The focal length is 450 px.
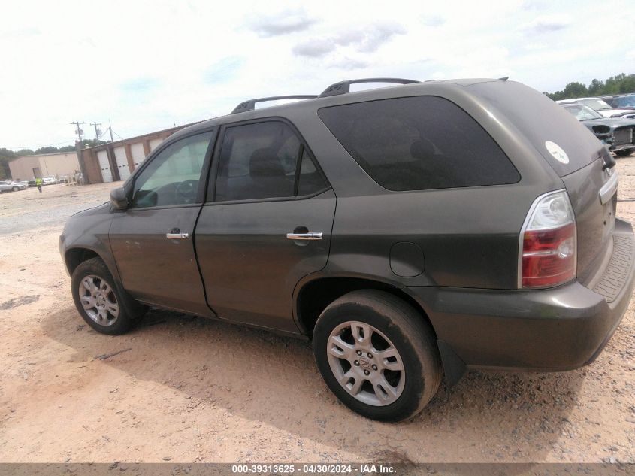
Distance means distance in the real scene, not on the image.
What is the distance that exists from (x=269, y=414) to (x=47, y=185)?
248 ft

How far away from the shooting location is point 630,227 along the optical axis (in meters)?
3.03

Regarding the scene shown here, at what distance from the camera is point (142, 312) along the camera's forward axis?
4160mm

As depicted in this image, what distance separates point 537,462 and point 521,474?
0.39 feet

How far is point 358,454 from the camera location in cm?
237

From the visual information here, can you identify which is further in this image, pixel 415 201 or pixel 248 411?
pixel 248 411

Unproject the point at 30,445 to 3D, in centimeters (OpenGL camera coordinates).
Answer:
(-181, -130, -280)

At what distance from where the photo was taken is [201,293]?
3293 millimetres

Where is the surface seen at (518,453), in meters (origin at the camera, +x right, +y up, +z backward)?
(1.02, -1.09, -2.25)

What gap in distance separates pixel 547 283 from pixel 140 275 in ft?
9.98

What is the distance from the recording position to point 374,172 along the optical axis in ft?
7.93

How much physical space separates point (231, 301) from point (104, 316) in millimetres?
1849

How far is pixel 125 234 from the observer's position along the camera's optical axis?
3707mm

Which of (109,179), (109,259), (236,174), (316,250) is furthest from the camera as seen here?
(109,179)

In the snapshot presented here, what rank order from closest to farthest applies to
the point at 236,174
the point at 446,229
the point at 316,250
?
the point at 446,229, the point at 316,250, the point at 236,174

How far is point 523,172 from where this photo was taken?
6.64 feet

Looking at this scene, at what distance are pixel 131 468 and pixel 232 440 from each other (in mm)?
557

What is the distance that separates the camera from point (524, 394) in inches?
105

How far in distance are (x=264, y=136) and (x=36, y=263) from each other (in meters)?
6.71

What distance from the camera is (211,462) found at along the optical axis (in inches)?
96.0

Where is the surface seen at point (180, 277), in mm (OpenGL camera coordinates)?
(-1043, -298, -3395)

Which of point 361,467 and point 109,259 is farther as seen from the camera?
point 109,259
